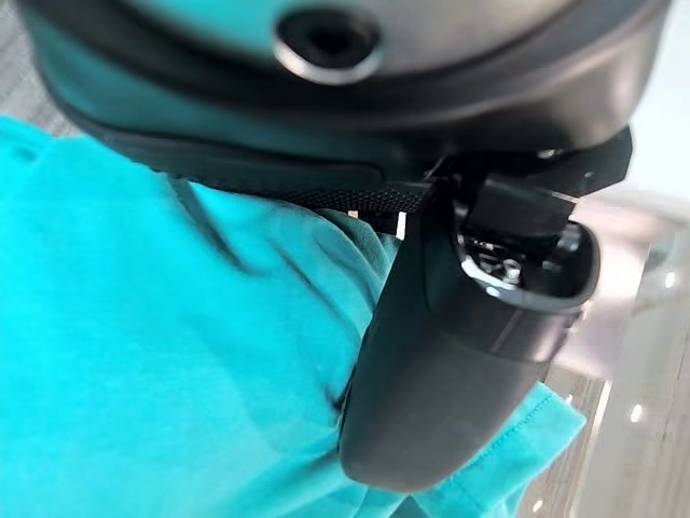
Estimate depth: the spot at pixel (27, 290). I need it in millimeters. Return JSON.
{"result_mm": 90}
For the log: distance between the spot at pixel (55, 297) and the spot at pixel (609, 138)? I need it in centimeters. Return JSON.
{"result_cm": 14.6}
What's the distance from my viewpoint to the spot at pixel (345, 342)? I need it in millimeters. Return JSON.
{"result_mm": 94}
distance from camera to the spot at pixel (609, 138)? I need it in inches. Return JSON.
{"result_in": 2.7}
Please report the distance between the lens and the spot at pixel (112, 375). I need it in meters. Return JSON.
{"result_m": 0.093}
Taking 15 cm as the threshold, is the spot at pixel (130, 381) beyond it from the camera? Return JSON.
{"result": false}
